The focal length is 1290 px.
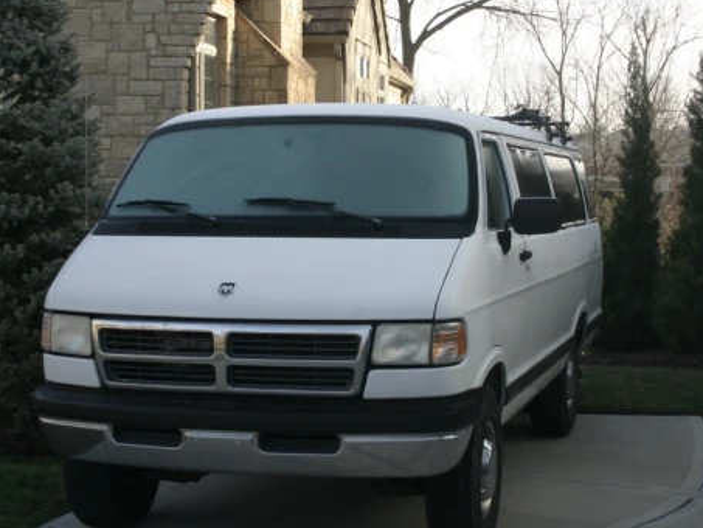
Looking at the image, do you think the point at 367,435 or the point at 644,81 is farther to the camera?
the point at 644,81

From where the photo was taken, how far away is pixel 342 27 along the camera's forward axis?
20911 millimetres

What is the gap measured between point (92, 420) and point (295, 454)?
930 mm

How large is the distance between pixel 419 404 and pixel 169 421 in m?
1.05

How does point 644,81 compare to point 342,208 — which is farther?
point 644,81

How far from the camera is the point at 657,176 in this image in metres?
14.0

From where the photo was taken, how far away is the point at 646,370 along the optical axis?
1188 centimetres

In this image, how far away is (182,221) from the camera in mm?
6130

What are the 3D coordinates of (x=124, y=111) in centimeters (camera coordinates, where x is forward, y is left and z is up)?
(1606, 280, 189)

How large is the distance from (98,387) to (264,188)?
1.26 m

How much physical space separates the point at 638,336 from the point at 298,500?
7.60 metres

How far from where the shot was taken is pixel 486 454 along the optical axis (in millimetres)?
5879

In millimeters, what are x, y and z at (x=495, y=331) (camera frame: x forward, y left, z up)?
(5970, -668, -312)

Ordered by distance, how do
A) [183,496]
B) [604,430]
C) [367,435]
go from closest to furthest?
[367,435] < [183,496] < [604,430]

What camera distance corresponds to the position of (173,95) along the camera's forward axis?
1590 cm

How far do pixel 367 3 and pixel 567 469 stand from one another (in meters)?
17.4

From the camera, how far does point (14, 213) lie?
765cm

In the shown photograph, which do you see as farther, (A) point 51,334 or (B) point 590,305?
(B) point 590,305

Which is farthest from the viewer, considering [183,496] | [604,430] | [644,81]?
[644,81]

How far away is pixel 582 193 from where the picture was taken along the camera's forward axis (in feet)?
31.8

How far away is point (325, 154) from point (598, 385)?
5.33m

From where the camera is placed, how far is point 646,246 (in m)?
13.8

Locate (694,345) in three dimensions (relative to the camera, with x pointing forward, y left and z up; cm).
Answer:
(1290, -344, -82)
